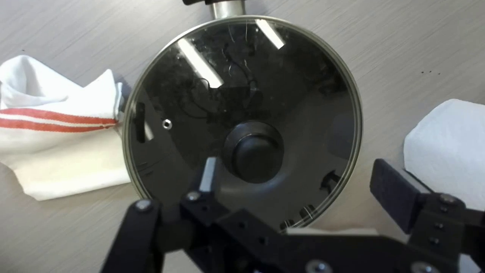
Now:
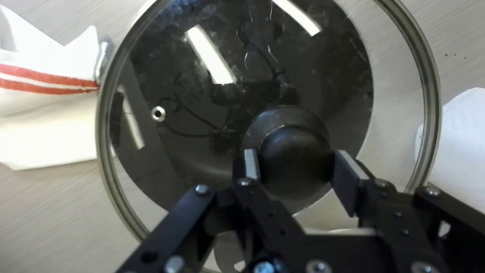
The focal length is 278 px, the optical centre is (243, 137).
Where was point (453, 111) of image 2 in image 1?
[433, 121]
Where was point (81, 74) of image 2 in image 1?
[102, 113]
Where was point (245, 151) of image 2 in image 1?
moved
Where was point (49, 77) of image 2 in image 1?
[74, 118]
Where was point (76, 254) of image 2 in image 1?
out of view
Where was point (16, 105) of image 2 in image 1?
[44, 143]
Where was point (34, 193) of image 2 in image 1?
[56, 220]
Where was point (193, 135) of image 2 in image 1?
hidden
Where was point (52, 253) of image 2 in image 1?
out of view
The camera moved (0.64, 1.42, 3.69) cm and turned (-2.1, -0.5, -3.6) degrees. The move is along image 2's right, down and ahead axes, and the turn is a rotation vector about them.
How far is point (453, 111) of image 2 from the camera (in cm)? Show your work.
Same point in image 1: (433, 121)
Lens distortion: small
With the camera's turn undone = (433, 121) rotated by (2.1, 0.5, 3.6) degrees = (438, 123)
Disparity in x = 438 − 453 = -15 px
Pixels from centre = 438 − 243 = 195 px
Depth = (focal length × move right − pixels from centre × move ahead) ÷ disparity = (278 × 0.64 − 195 × 3.69) ÷ (-15) = (177.92 − 719.55) ÷ (-15) = -541.63 ÷ (-15) = 36.1 cm
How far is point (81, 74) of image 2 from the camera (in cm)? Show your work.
Same point in image 1: (102, 113)
Lens distortion: small
With the camera's turn undone = (102, 113) rotated by (2.1, 0.5, 3.6) degrees = (107, 94)
Disparity in x = 107 − 81 = 26 px
Pixels from centre = 107 − 243 = -136 px
Depth = (focal length × move right − pixels from centre × move ahead) ÷ disparity = (278 × 0.64 − (-136) × 3.69) ÷ 26 = (177.92 − (-501.84)) ÷ 26 = 679.76 ÷ 26 = 26.1 cm
